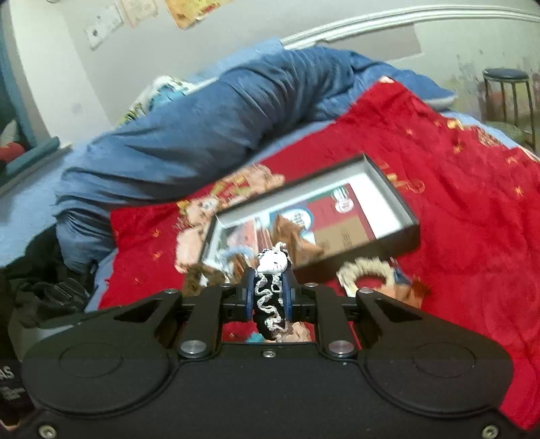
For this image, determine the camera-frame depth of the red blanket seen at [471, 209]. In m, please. 0.264 m.
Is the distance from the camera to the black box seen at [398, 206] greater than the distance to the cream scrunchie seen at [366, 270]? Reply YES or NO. YES.
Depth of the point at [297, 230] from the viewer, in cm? 38.6 cm.
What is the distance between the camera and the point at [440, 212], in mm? 292 mm.
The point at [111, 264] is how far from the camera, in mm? 596 mm.
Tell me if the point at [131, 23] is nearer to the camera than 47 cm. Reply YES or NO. NO.
